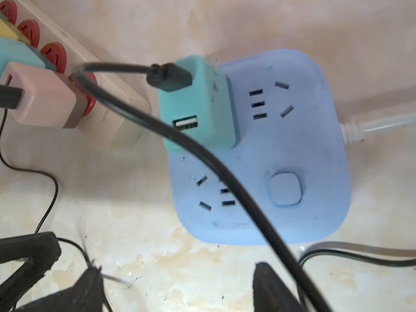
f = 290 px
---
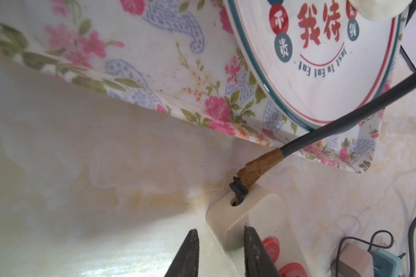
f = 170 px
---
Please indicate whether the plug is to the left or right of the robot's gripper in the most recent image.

Right.

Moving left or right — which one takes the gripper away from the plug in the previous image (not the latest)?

Right.

